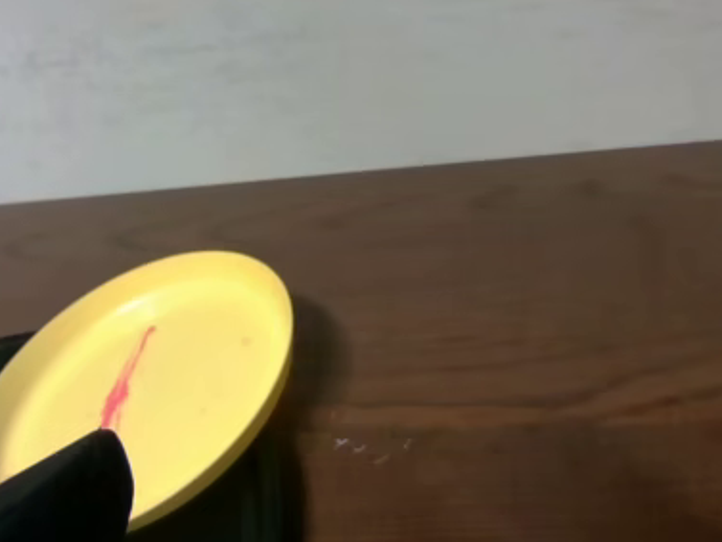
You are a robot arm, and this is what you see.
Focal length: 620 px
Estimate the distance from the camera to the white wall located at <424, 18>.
0.533m from the camera.

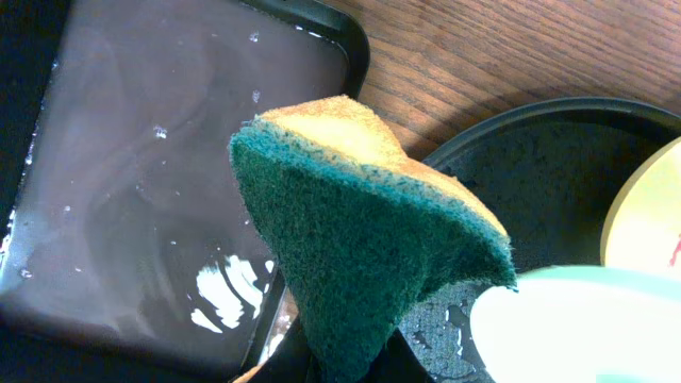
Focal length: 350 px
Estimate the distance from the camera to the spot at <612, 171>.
0.255m from the camera.

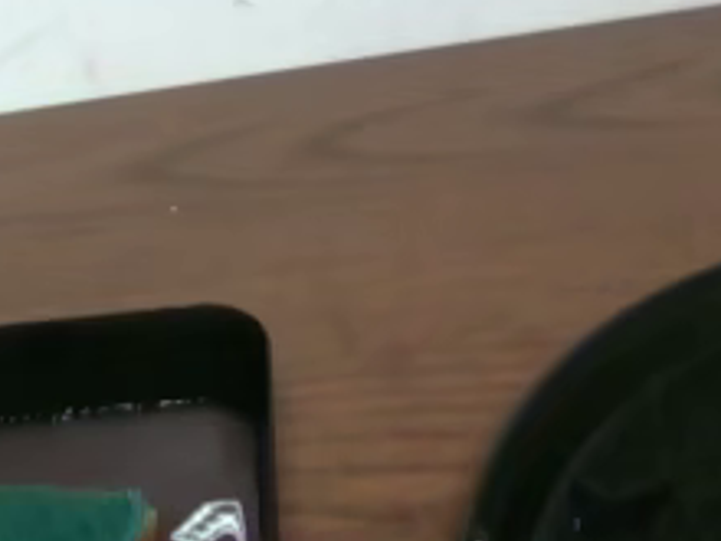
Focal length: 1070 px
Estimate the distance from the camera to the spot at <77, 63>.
0.577m from the camera.

